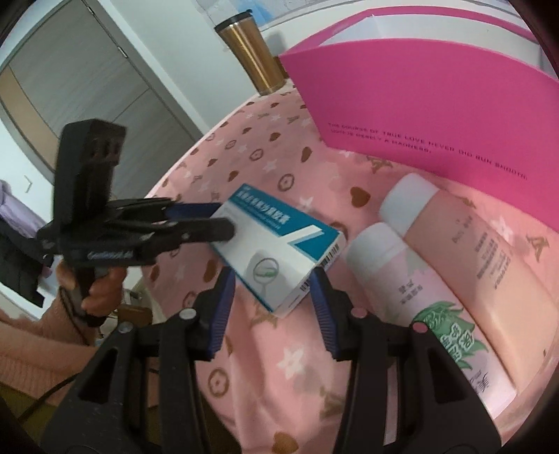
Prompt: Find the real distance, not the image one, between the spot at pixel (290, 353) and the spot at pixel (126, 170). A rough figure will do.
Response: Around 140cm.

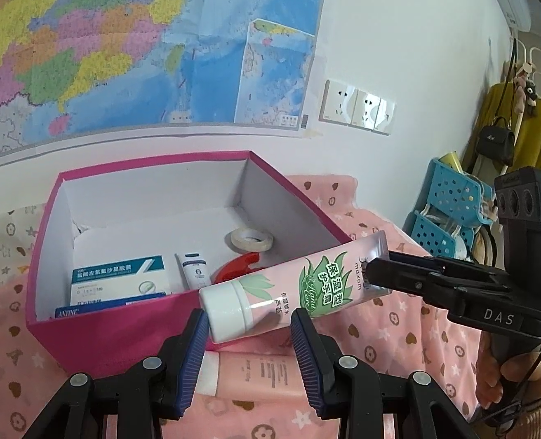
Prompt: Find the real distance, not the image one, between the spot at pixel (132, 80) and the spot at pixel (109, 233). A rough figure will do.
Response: Around 23cm.

